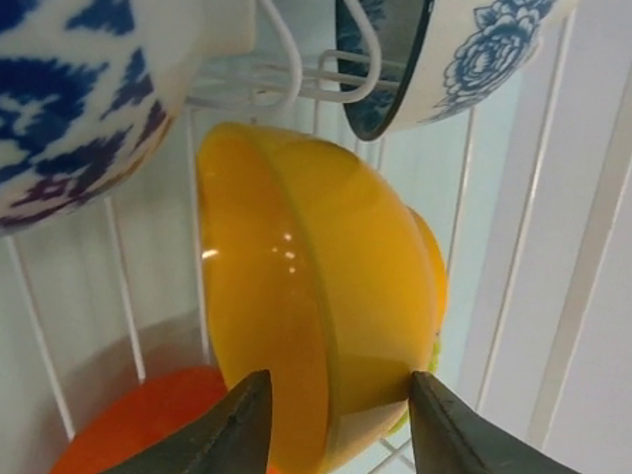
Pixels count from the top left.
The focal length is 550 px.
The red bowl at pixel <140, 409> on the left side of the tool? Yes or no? yes
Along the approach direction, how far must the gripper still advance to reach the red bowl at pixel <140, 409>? 19 mm
